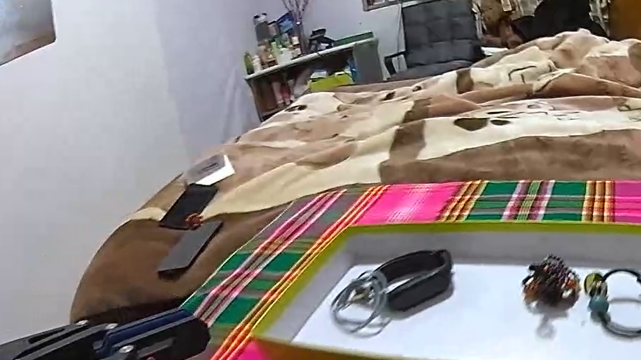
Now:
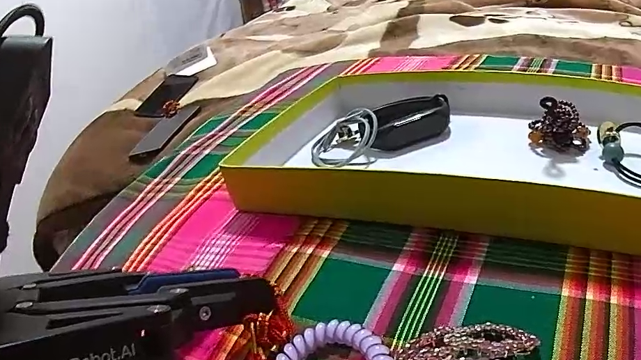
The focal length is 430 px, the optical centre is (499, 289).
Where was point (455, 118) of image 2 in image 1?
[458, 269]
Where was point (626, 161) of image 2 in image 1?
[611, 310]
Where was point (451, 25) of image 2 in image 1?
[455, 130]
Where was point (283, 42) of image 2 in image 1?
[296, 150]
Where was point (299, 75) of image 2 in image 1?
[314, 205]
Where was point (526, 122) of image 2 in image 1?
[521, 271]
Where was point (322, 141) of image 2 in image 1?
[341, 297]
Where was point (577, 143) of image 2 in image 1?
[566, 295]
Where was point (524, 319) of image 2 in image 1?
out of view
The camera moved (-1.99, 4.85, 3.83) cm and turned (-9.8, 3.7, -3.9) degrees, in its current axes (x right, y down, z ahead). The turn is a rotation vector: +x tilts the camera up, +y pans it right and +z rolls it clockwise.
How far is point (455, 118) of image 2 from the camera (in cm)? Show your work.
Match in image 1: (458, 269)
Lens distortion: too large to triangulate
Depth by eye ≈ 29.8 cm
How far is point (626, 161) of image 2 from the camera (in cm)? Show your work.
Match in image 1: (611, 310)
Lens distortion: too large to triangulate
Depth by eye ≈ 25.2 cm
